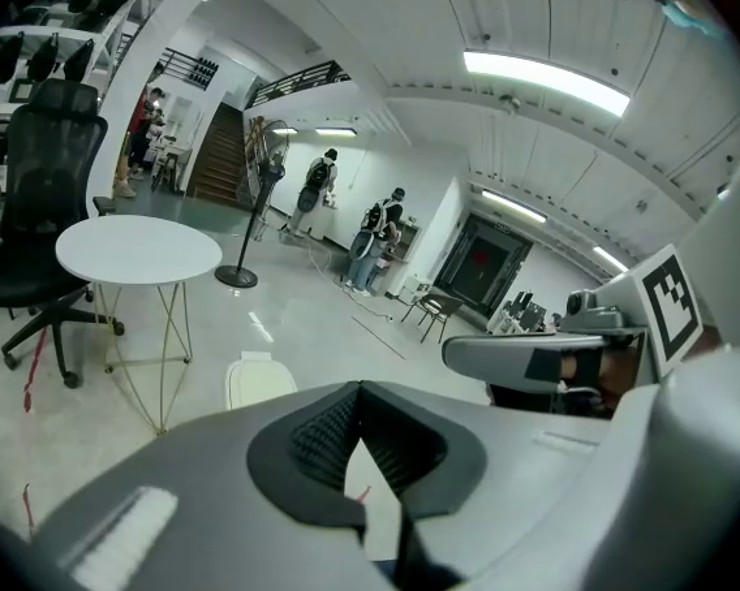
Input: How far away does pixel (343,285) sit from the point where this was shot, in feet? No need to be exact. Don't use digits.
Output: nine feet
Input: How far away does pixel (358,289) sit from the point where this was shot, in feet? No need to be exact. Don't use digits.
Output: ten feet
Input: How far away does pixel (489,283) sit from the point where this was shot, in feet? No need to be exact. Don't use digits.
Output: sixteen feet
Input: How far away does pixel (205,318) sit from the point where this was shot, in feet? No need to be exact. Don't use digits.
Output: three feet
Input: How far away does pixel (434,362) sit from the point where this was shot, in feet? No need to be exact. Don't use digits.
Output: seven feet
